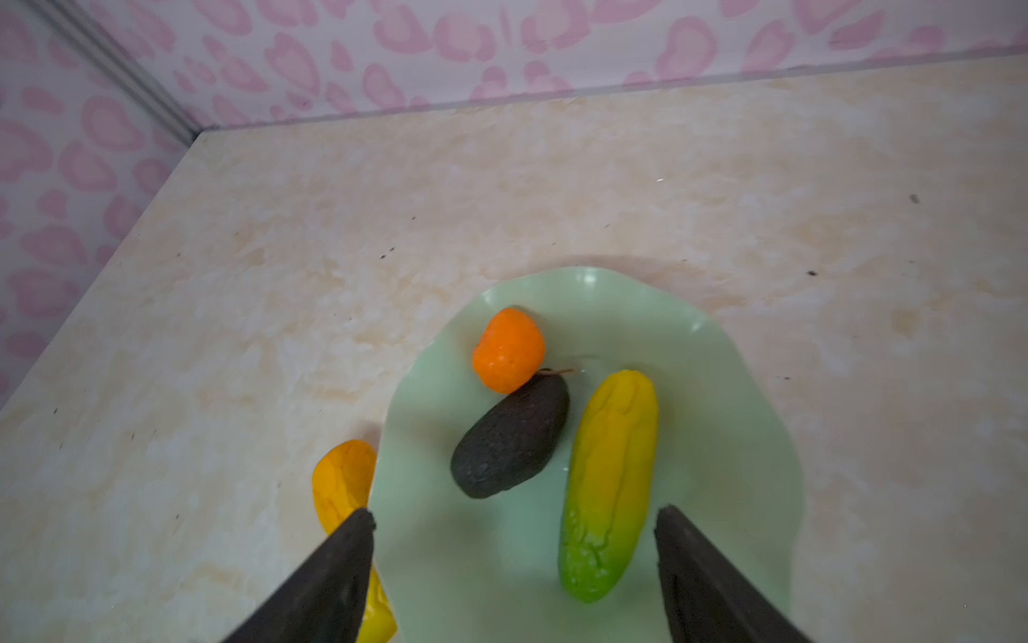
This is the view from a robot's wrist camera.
Q1. open gripper how much for the yellow-green oblong fruit? A rough figure will do.
A1. 4 centimetres.

Q2. Looking at the dark avocado, how wide is it? A rough figure will do.
A2. 5 centimetres.

Q3. Check the length of the dark avocado. A rough figure will do.
A3. 9 centimetres.

Q4. Could you work out the distance between the pale green fruit bowl at column 466, row 556 and the yellow-green oblong fruit at column 615, row 440? A rough figure will do.
A4. 11 centimetres.

Q5. camera to the yellow-green oblong fruit distance pls
A rough figure will do.
A5. 20 centimetres.

